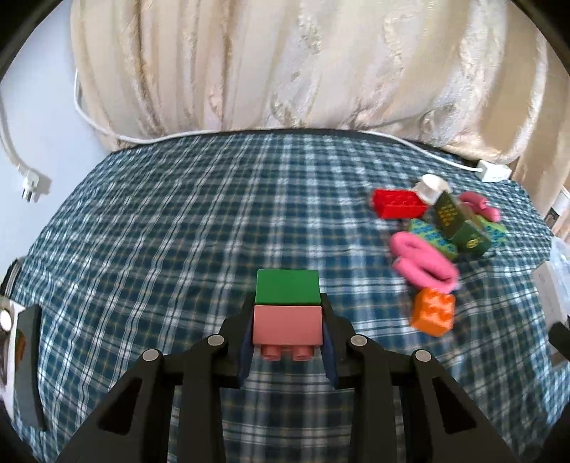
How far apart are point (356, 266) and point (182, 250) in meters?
0.17

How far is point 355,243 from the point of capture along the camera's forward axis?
0.21 meters

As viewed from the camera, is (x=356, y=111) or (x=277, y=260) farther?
(x=356, y=111)

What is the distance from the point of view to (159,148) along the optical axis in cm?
38.5

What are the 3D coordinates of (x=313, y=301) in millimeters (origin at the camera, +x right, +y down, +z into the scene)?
(13, 29, 104)

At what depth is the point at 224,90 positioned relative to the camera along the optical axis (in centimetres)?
36.0

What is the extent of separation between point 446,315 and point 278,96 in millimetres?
448

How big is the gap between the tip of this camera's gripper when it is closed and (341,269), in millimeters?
78

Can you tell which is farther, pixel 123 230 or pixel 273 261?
pixel 123 230

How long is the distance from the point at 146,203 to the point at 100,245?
0.09 meters

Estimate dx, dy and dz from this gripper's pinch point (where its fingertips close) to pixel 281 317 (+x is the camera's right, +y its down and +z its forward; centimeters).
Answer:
(-0.2, 0.0, -3.3)

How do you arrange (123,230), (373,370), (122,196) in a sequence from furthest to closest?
1. (122,196)
2. (123,230)
3. (373,370)

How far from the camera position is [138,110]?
0.33 m

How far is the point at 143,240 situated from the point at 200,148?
0.771 ft

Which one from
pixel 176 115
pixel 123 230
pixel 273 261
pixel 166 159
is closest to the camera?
pixel 273 261

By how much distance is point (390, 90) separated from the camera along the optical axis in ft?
1.08

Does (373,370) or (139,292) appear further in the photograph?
(139,292)

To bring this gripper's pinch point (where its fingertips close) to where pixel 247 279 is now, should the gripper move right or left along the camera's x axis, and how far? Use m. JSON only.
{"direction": "left", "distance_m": 0.032}

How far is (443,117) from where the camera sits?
30.8 centimetres

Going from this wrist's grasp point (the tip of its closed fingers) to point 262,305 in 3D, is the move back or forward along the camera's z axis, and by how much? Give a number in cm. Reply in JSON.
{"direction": "back", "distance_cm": 2.8}

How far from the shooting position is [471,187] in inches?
12.23

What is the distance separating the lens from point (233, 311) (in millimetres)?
163

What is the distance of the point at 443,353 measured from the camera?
5.03 inches

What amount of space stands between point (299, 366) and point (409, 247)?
0.14 metres

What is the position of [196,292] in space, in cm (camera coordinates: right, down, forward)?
(-7.7, 4.3, 17.3)

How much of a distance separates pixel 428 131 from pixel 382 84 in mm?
143

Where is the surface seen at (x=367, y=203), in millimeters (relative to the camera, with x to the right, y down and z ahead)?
(99, -47, 253)
